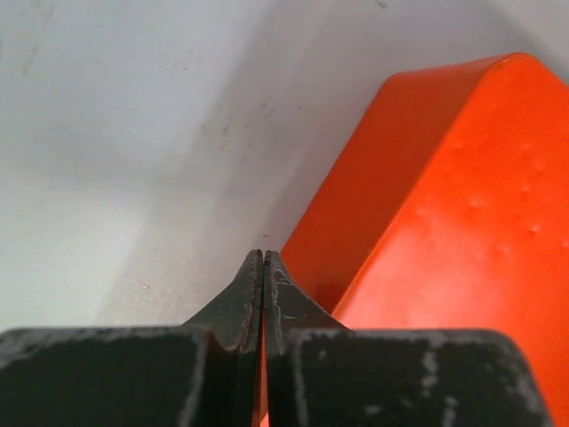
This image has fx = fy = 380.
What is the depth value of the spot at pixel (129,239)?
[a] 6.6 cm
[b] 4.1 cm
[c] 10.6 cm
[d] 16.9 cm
d
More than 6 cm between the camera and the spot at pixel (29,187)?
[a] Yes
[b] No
a
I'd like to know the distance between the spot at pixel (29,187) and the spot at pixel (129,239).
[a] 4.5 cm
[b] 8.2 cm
a
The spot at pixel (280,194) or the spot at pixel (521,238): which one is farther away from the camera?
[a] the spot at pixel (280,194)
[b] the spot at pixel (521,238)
a
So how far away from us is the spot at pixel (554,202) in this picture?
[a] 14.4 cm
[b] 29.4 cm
a
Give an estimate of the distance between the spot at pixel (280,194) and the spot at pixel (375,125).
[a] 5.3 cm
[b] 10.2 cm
a
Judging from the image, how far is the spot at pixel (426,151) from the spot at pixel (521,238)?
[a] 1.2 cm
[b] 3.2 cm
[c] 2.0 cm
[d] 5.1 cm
d
